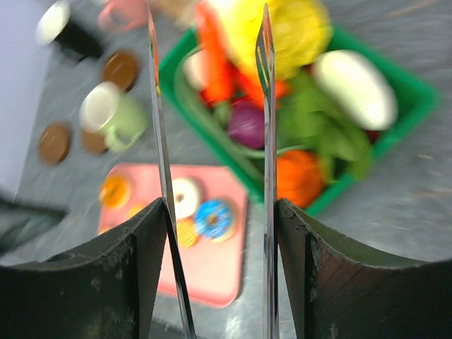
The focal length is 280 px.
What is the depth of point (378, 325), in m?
0.058
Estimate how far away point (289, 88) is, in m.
0.381
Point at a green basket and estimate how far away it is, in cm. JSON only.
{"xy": [417, 98], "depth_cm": 33.0}
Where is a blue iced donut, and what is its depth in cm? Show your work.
Position in the image: (214, 218)
Opposite edges: (214, 199), (214, 240)
Size in the image = 240 - 199 = 41 px
Real size ~ 6.3 cm
Depth = focal length * real size / size in the image = 280 * 6.3 / 41 = 43.0 cm
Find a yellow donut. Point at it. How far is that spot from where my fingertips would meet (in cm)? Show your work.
Where the fingertips would meet: at (220, 203), depth ~ 14.9 cm
Yellow donut: at (187, 236), depth ~ 46.8 cm
Ahead = object depth - fingertip depth = 46.8 - 14.9 = 31.9 cm
Right of the fingertips ~ -6.1 cm
Down from the fingertips ~ 9.4 cm
Straight-line distance = sqrt(ahead**2 + right**2 + down**2) = sqrt(31.9**2 + (-6.1)**2 + 9.4**2) = 33.8 cm
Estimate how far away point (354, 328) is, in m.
0.067
